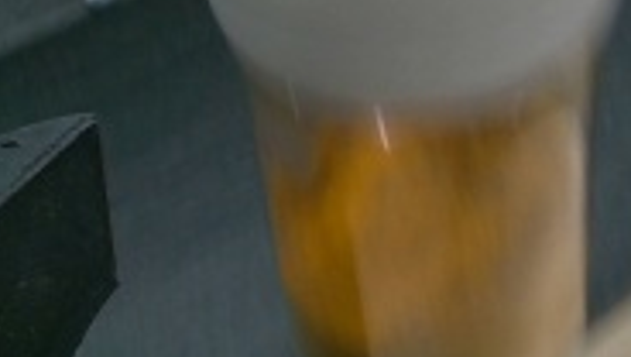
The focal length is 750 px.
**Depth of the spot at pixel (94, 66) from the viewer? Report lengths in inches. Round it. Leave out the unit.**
24

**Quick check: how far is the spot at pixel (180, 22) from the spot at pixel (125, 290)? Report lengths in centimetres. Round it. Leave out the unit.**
26

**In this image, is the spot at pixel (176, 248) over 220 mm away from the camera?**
yes

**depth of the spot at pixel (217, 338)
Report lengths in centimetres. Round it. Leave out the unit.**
44

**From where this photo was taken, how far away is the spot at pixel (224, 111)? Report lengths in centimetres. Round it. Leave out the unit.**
56

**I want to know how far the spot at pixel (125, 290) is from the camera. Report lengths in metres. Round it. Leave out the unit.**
0.47

